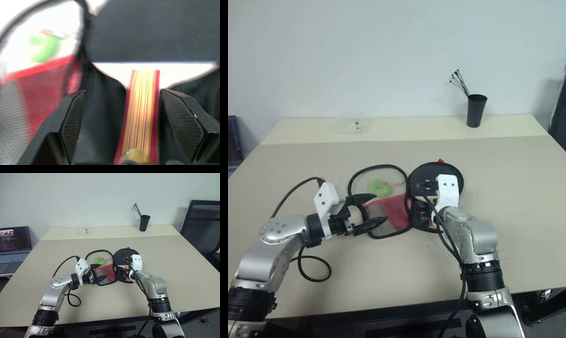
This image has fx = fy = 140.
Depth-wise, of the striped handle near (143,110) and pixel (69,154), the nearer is pixel (69,154).
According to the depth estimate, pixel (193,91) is 112 mm from the camera.
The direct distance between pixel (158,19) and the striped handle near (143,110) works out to 118 mm.
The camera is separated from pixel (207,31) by 142 mm.
